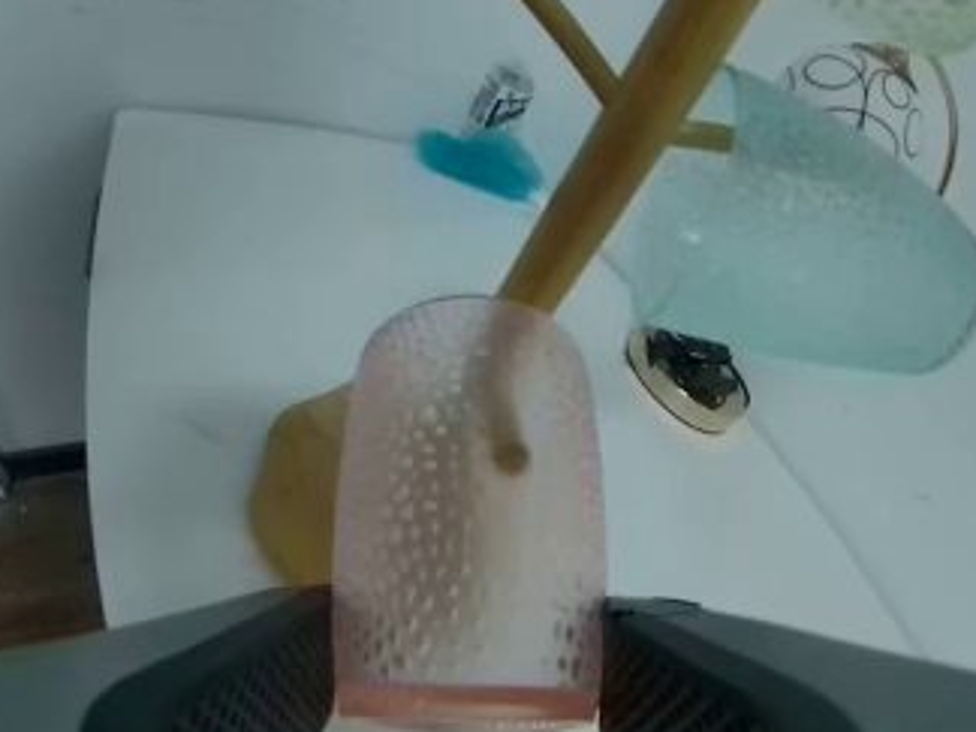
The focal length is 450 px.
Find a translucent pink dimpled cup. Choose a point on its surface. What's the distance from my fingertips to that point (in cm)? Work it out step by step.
Where the fingertips would meet: pixel (435, 578), depth ≈ 10.7 cm
Translucent pink dimpled cup: pixel (471, 549), depth ≈ 7.9 cm
Ahead = object depth − fingertip depth = 7.9 − 10.7 = -2.8 cm
Right of the fingertips ≈ 0.8 cm
Down from the fingertips ≈ -1.9 cm
Total distance = √(ahead² + right² + down²) = √((-2.8)² + 0.8² + (-1.9)²) = 3.5 cm
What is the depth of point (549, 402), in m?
0.099
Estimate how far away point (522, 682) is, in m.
0.069
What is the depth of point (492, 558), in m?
0.079
